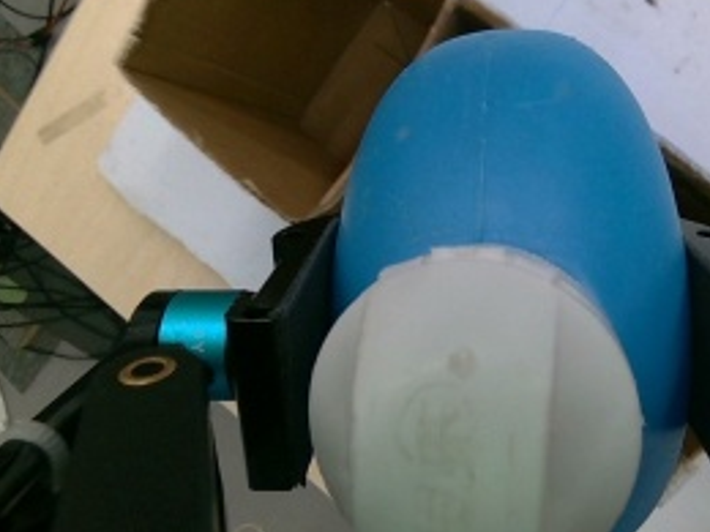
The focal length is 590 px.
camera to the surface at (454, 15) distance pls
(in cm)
Approximately 18.9 cm
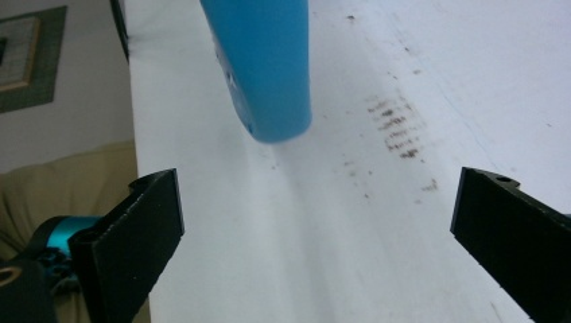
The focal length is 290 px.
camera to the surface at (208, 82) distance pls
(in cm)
Approximately 31.0 cm
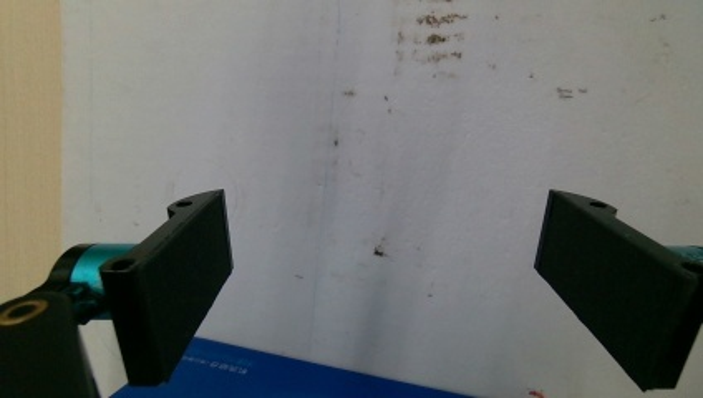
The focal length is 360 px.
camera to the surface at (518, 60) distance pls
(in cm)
Approximately 20.8 cm
